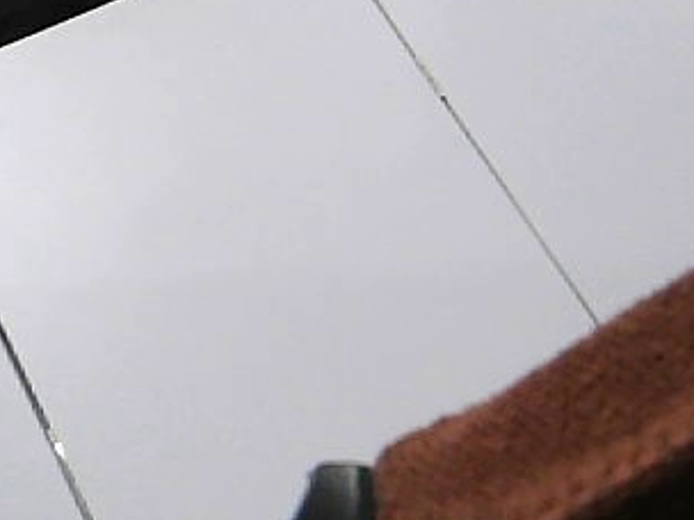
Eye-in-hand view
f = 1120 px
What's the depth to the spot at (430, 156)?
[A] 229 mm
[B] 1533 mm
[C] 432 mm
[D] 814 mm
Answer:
D
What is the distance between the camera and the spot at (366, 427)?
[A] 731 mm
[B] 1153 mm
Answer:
A
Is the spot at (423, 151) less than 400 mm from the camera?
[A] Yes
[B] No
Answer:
B
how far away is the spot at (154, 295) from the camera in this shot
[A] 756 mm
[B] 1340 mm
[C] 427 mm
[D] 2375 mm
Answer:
A
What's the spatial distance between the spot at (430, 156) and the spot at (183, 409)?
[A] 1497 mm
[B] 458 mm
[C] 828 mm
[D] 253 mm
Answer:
D
